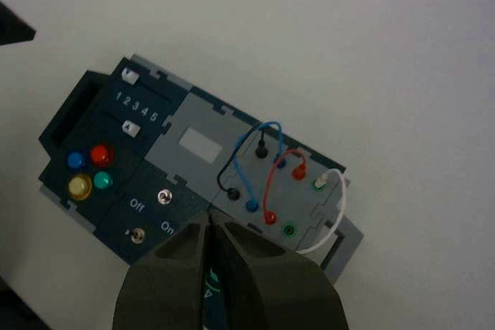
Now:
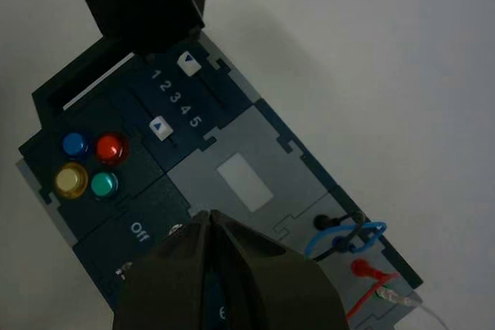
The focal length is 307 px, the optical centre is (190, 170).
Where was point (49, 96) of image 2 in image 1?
[51, 135]
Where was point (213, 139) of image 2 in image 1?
[169, 123]
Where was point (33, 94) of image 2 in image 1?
[39, 139]
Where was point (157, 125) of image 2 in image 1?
[127, 126]
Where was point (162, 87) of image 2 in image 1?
[125, 102]
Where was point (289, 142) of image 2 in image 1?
[222, 107]
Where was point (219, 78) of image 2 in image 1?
[161, 83]
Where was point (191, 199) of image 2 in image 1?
[166, 169]
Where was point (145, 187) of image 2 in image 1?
[132, 172]
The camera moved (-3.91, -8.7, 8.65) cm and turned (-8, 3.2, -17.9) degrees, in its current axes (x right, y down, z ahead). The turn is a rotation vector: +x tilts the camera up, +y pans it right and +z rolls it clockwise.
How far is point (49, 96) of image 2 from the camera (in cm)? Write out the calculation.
Same point in image 1: (51, 135)
Lens distortion: small
Without the rotation = (51, 135) rotated by (8, -3.2, 17.9) degrees = (50, 43)
Parallax in y = 43 - 96 = -53 px
Pixels from centre = 43 - 170 = -127 px
Depth = (focal length * move down - pixels from centre * move ahead) / parallax = (307 * (-8.7) - (-127) * 8.65) / (-53) = (-2670.9 - (-1098.55)) / (-53) = -1572.35 / (-53) = 29.7 cm
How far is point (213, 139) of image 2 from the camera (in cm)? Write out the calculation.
Same point in image 1: (169, 123)
Lens distortion: small
Without the rotation = (169, 123) rotated by (8, -3.2, 17.9) degrees = (174, 71)
Parallax in y = 71 - 139 = -68 px
Pixels from centre = 71 - 170 = -99 px
Depth = (focal length * move down - pixels from centre * move ahead) / parallax = (307 * (-8.7) - (-99) * 8.65) / (-68) = (-2670.9 - (-856.35)) / (-68) = -1814.55 / (-68) = 26.7 cm
